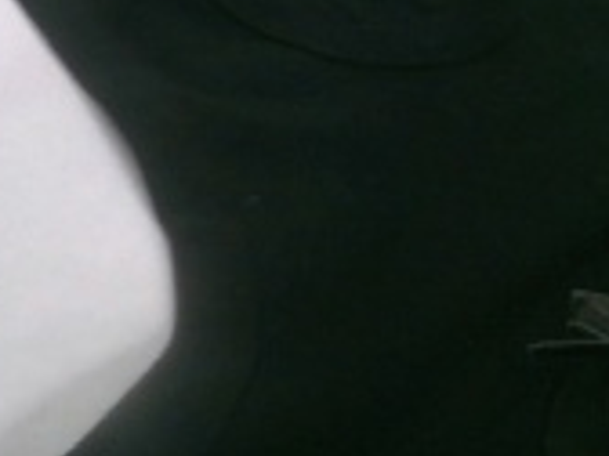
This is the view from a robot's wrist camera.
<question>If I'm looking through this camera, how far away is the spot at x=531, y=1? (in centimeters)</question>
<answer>27.1 centimeters</answer>
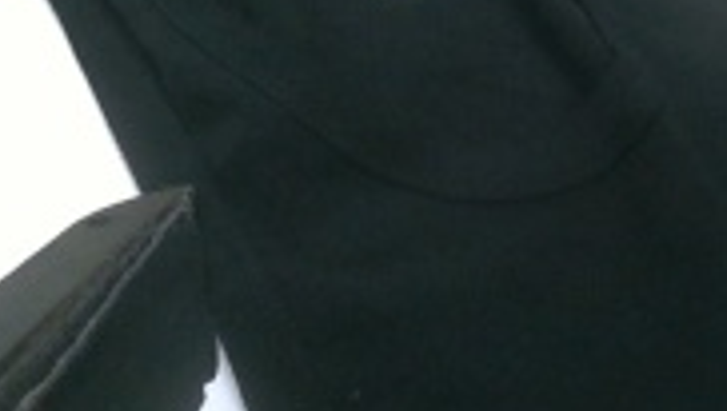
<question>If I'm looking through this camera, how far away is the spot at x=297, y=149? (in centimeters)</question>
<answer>22.6 centimeters</answer>
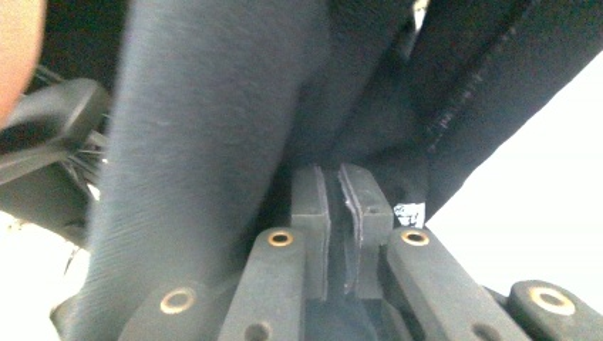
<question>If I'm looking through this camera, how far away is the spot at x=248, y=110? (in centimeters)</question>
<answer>8.6 centimeters</answer>
